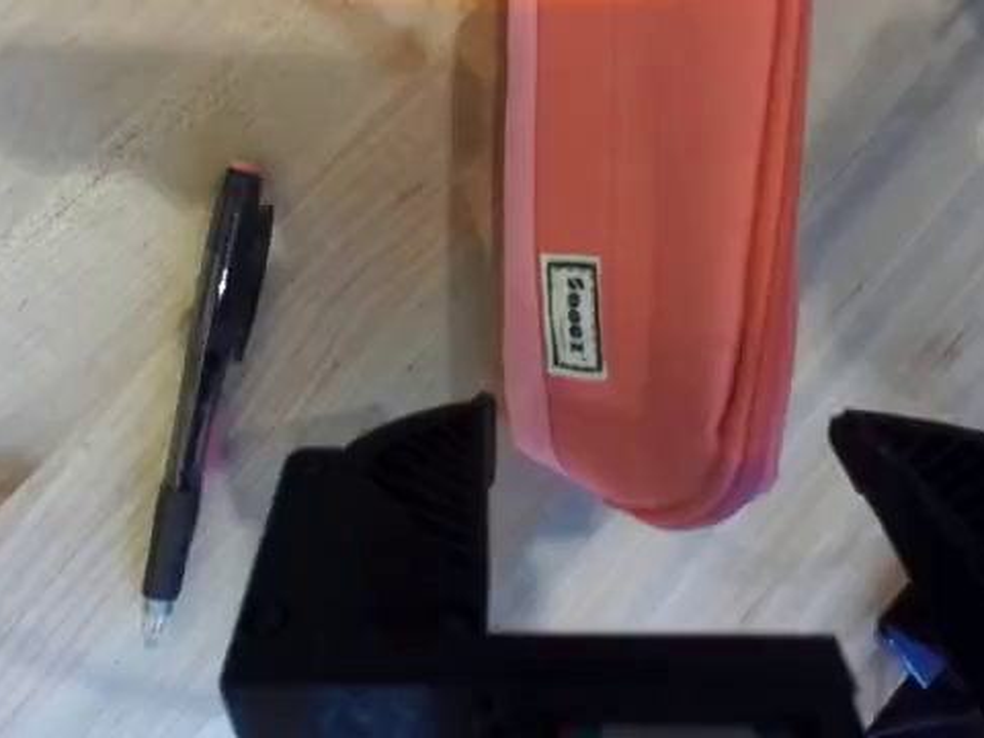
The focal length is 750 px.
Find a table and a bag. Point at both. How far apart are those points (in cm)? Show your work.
Table: at (15, 244), depth: about 20.0 cm
Bag: at (657, 244), depth: about 18.5 cm
Offset across the image: about 16.9 cm
Depth offset = 20.0 - 18.5 = 1.5 cm
Straight-line distance = sqrt(offset across the image^2 + depth offset^2) = sqrt(16.9^2 + 1.5^2) = 17.0 cm
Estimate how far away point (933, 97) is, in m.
0.310
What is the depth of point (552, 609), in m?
0.283
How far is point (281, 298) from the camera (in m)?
0.228
